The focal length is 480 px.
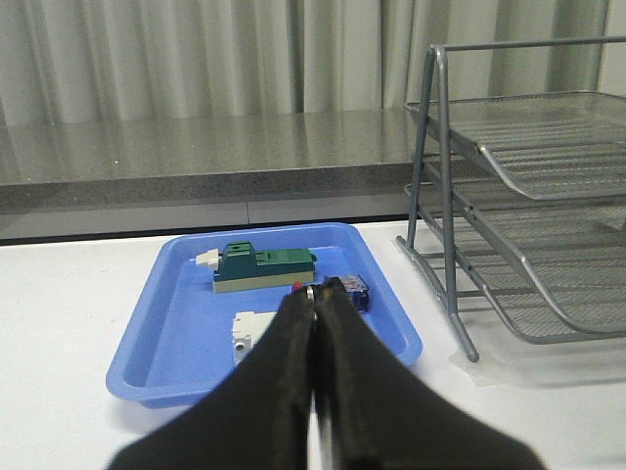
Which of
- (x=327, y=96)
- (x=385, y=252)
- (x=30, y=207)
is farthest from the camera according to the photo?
(x=327, y=96)

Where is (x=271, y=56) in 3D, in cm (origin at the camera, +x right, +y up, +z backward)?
(-11.1, 41.2, -126.3)

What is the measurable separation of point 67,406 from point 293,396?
0.407 m

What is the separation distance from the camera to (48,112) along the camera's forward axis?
50.76 inches

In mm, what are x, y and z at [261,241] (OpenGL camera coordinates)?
(-73, -39, -667)

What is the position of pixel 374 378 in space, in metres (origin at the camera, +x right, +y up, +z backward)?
(0.010, -0.027, -0.078)

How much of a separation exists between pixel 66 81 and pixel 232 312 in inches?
39.48

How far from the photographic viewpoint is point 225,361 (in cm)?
44.4

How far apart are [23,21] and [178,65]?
1.283ft

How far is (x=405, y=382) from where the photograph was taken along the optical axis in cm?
7.8

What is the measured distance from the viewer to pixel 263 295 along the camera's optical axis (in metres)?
0.557

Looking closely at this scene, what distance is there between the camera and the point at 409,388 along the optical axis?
7.6 centimetres

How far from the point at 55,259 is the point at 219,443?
716 millimetres

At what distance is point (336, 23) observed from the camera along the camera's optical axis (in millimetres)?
1248

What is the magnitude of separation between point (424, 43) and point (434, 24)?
0.183 feet

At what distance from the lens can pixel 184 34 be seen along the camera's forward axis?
1.230 m

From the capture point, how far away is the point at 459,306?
519 mm

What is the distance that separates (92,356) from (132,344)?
66 mm

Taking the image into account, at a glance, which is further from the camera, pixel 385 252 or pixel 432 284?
pixel 385 252

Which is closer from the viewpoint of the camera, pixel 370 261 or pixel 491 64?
pixel 370 261

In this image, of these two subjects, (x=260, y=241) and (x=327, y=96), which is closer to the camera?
(x=260, y=241)

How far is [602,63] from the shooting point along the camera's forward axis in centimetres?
129.7

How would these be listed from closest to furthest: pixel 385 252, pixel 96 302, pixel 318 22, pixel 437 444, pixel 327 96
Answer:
1. pixel 437 444
2. pixel 96 302
3. pixel 385 252
4. pixel 318 22
5. pixel 327 96
